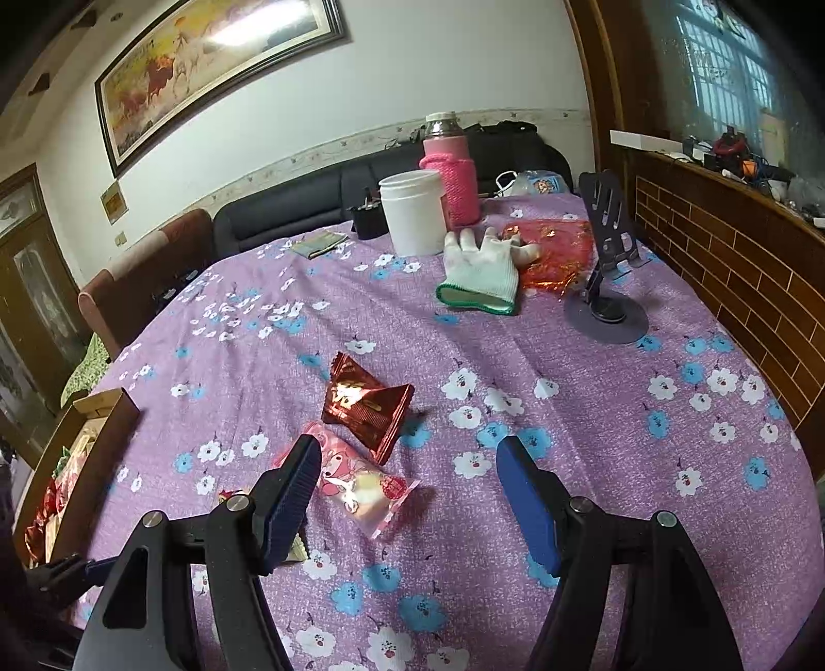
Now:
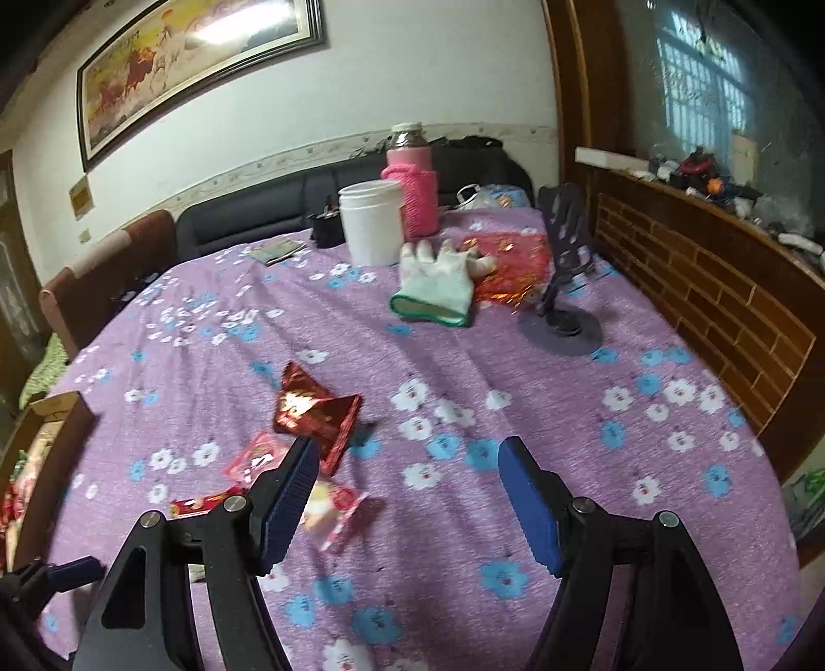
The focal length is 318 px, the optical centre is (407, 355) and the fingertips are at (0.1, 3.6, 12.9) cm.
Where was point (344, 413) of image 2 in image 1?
[395, 403]
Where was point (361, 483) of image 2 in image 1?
[412, 472]
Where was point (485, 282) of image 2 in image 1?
[530, 269]
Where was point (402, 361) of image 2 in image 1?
[451, 350]
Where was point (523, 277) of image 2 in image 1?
[566, 264]
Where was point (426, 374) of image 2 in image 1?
[474, 363]
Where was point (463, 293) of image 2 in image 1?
[508, 281]
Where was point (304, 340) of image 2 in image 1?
[352, 332]
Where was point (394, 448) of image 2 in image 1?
[444, 437]
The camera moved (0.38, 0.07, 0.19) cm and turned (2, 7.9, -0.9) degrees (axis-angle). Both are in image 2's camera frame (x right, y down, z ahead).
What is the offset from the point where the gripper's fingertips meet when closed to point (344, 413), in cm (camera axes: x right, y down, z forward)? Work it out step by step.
In image 1: (395, 403)
Lens distortion: small
Corrected for the turn = (395, 403) rotated by (-2, -7.9, 0.9) degrees = (350, 415)
Disparity in x = 350 - 344 = 6 px, too small to triangulate
Depth by eye ≈ 18.9 cm
Right of the camera ≈ -3.9 cm
Down from the camera ≈ 3.5 cm
From the fingertips = (right, down, depth) - fingertips = (-3.9, 3.5, 18.9) - (0.1, 3.6, 12.9) = (-4.0, -0.1, 6.0) cm
Between the fingers? no
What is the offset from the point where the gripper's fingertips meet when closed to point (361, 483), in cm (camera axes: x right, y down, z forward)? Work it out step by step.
In image 1: (412, 472)
Lens distortion: small
Corrected for the turn = (412, 472) rotated by (-2, -7.9, 0.9) degrees = (366, 485)
Disparity in x = 366 - 361 = 5 px, too small to triangulate
Depth by eye ≈ 17.2 cm
Right of the camera ≈ -2.7 cm
Down from the camera ≈ 7.4 cm
From the fingertips = (right, down, depth) - fingertips = (-2.7, 7.4, 17.2) - (0.1, 3.6, 12.9) = (-2.8, 3.8, 4.3) cm
Between the fingers? no
